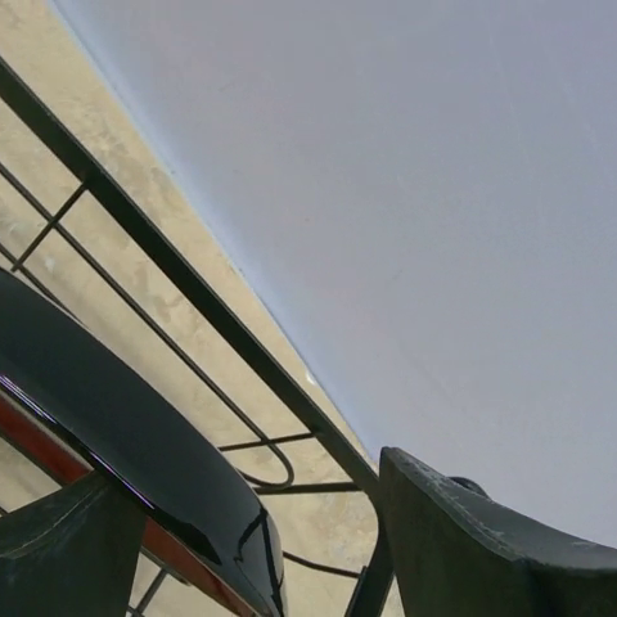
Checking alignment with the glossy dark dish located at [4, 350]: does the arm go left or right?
Left.
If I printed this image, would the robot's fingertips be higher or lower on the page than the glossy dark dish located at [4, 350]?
Lower.
